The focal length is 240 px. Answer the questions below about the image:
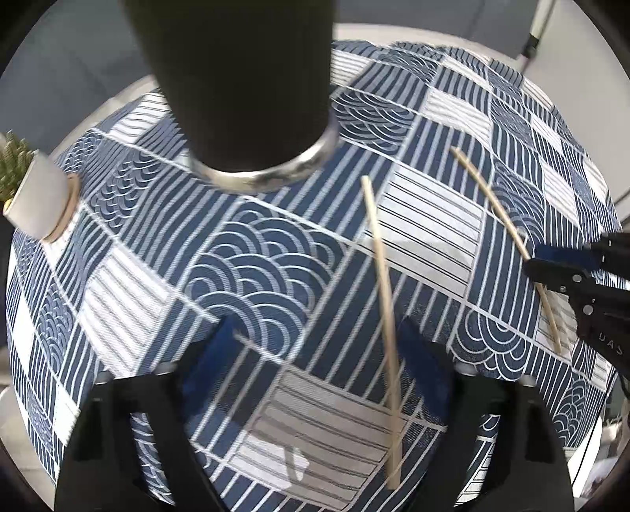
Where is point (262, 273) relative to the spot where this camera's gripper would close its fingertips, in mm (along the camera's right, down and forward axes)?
(-28, -26, 0)

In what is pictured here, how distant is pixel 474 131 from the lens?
0.176 m

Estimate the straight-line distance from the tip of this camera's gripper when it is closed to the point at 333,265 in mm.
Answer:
32

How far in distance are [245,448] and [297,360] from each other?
0.202ft

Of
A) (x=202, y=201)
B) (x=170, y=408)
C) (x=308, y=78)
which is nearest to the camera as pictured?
(x=170, y=408)

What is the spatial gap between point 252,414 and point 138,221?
5.88 inches

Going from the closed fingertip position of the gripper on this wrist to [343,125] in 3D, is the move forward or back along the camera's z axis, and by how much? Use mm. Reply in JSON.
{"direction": "forward", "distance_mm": 38}

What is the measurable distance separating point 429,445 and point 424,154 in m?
0.198

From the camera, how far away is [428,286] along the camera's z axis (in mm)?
128

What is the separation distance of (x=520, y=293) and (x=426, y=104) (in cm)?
18.8

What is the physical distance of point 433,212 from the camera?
14.4 centimetres

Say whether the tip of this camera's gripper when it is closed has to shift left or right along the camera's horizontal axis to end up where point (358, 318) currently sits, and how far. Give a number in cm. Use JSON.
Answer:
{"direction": "right", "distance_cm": 2.4}

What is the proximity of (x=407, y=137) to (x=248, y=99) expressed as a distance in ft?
0.426

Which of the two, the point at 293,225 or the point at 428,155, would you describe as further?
the point at 428,155

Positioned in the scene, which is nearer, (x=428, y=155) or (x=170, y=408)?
(x=170, y=408)

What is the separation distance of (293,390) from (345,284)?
62mm

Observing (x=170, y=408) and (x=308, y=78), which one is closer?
(x=170, y=408)

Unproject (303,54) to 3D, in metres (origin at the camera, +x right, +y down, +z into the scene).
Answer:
(-0.004, -0.091, 0.081)

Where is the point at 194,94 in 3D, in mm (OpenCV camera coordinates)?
(-55, -76, 84)

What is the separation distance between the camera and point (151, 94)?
20.2 centimetres

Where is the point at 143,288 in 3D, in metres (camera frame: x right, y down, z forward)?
(-0.109, 0.020, 0.127)

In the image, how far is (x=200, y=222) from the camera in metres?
0.141

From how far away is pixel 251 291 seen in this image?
12.7 cm

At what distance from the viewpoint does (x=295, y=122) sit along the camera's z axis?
4.64 inches

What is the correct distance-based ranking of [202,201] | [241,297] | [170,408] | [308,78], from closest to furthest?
[170,408] → [308,78] → [241,297] → [202,201]

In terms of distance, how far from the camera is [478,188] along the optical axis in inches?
5.98

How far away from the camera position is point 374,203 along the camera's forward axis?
0.145 m
